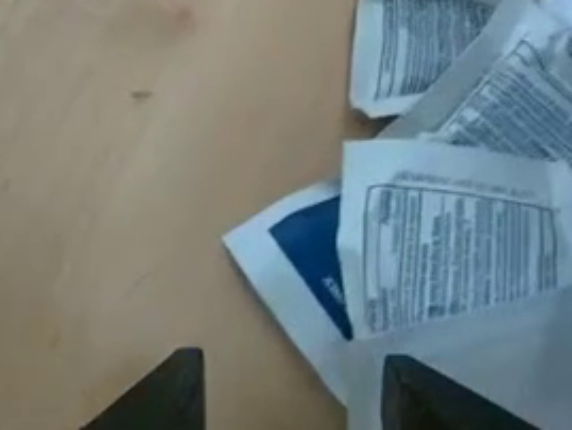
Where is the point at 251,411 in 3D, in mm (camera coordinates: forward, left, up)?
(128, 7, -37)

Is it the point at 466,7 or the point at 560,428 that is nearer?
the point at 560,428

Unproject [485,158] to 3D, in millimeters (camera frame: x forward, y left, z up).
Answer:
(135, -38, 11)

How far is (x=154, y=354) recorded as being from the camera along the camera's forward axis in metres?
0.125

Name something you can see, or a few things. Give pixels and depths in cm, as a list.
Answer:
- white packet (447, 256): 12.7 cm

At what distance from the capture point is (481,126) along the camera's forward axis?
0.137 metres

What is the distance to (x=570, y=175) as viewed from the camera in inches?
5.20

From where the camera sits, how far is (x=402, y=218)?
130mm

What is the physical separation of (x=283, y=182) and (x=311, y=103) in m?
0.019

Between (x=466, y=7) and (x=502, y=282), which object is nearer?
(x=502, y=282)

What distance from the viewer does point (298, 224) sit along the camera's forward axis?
134 millimetres

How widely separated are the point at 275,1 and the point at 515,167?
0.061m

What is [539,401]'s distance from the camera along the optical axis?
0.123 meters

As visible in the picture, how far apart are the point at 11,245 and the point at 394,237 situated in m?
0.070

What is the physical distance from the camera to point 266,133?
142 millimetres

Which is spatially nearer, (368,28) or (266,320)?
(266,320)

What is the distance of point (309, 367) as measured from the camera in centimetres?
13.4
